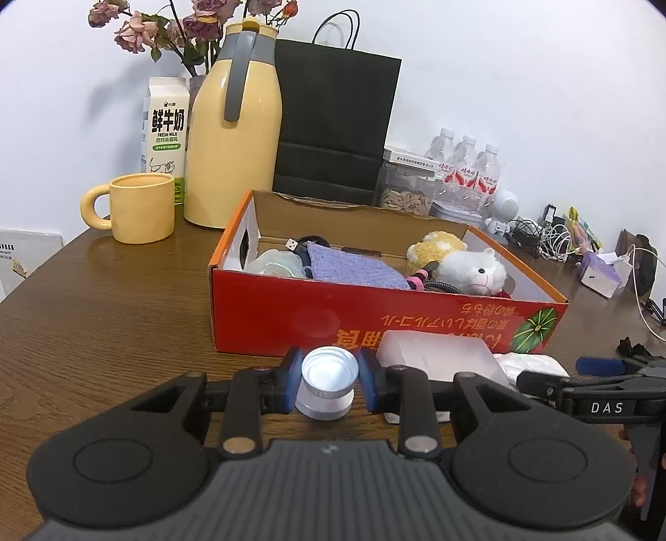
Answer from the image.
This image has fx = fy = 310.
### What's the depth to pixel x=371, y=132?
51.3 cm

### How far back from the lens is the wall @ x=499, y=83?
56.9 cm

### how far is the wall @ x=499, y=83 from pixel x=371, y=132 in real life
40.9 cm

### How much distance separates the camera from the wooden table @ x=103, y=291?
24.6 cm

### What's the depth to the yellow thermos @ x=232, y=137?
36.8 cm

